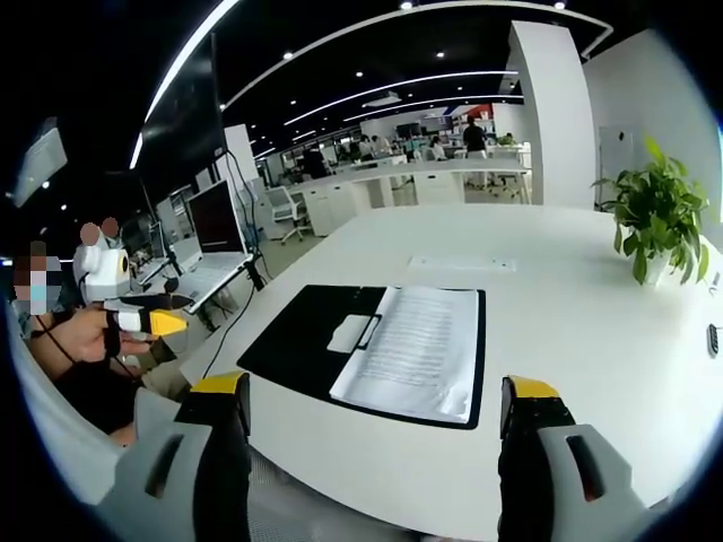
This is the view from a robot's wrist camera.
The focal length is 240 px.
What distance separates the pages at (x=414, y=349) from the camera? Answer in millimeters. approximately 387 millimeters
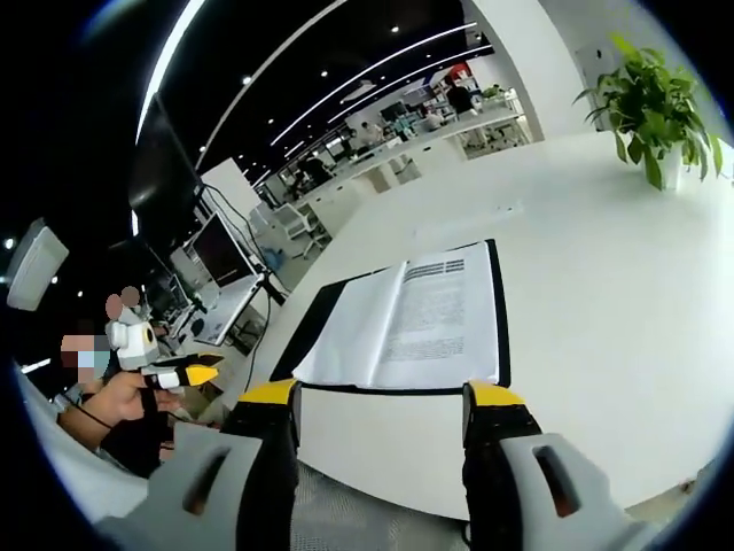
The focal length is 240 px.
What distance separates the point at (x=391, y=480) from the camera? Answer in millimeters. approximately 211 millimeters
